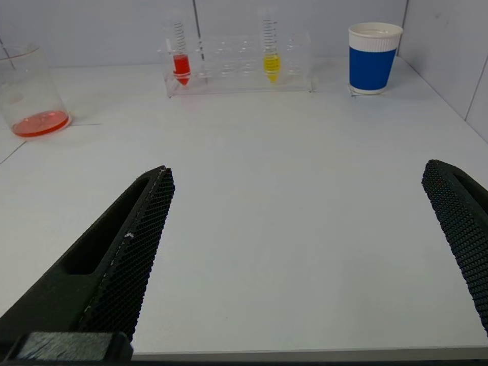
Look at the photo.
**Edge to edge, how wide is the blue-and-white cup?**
64 mm

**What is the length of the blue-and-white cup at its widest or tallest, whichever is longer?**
111 mm

